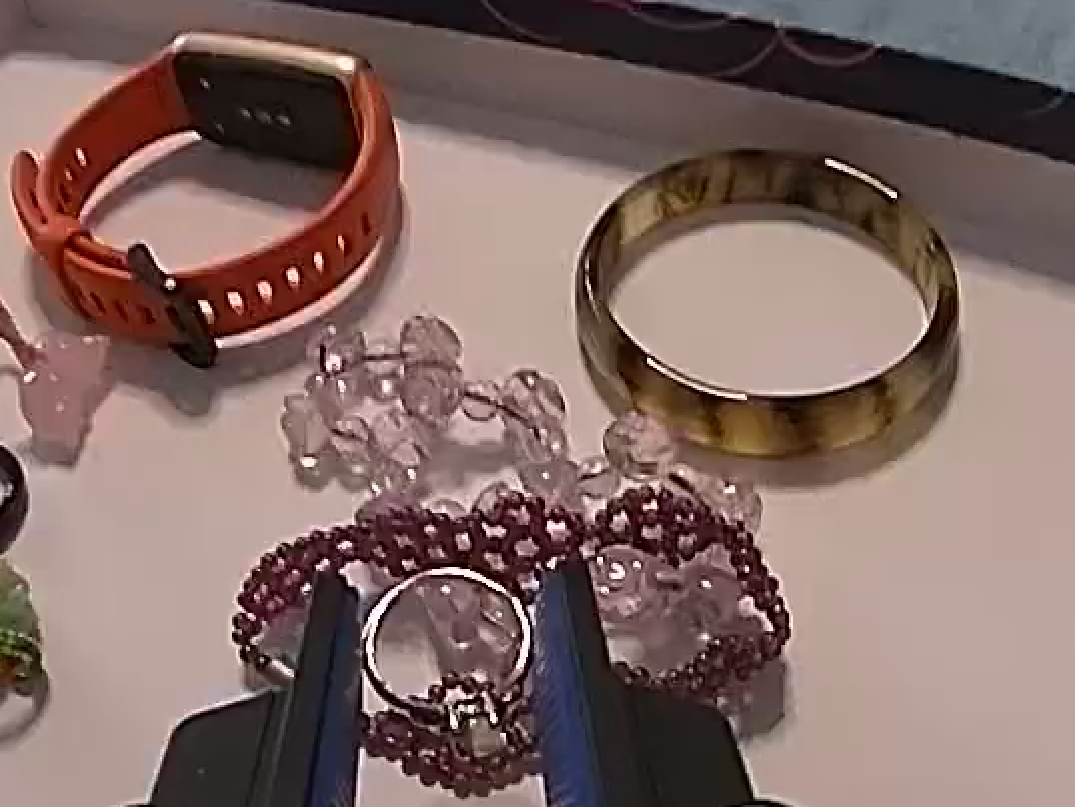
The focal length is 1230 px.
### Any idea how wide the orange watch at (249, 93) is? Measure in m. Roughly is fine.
The orange watch at (249, 93): about 0.07 meters.

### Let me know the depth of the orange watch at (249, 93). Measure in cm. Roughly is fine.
23 centimeters, roughly.

